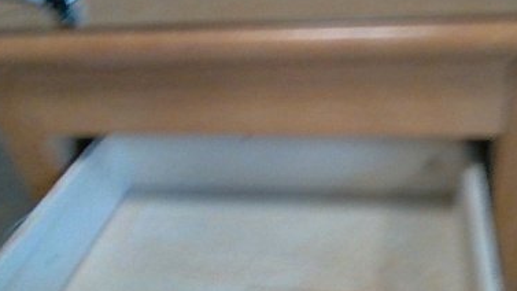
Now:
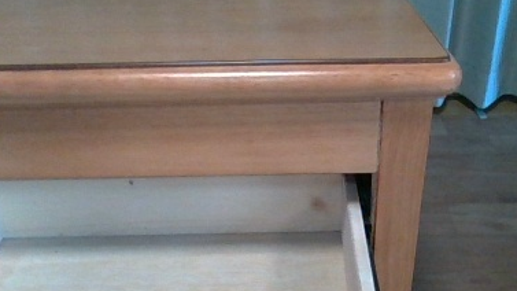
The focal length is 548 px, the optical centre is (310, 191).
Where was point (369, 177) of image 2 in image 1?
[493, 141]
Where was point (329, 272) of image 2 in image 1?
[443, 236]
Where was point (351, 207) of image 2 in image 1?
[471, 172]
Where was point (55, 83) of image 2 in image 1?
[178, 43]
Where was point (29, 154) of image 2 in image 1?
[153, 112]
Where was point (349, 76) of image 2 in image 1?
[477, 34]
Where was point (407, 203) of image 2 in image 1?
out of view
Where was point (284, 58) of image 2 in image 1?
[407, 15]
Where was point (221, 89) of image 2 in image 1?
[340, 49]
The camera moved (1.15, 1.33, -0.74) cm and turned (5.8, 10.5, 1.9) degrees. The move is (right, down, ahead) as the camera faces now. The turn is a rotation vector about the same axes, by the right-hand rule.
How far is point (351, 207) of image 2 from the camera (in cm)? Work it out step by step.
Same point in image 1: (471, 172)
Lens distortion: small
Corrected for the turn = (471, 172) rotated by (-5.8, -10.5, -1.9) degrees = (367, 224)
Disparity in y = 224 - 207 = 17 px
Pixels from centre = 224 - 191 = 33 px
Depth = (focal length × move down - pixels from centre × move ahead) / disparity = (548 × 1.33 - 33 × (-0.74)) / 17 = (728.84 - (-24.42)) / 17 = 753.26 / 17 = 44.3 cm
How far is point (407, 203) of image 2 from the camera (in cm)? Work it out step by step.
Same point in image 1: out of view, so can't triangulate
Depth by eye ≈ 44.6 cm
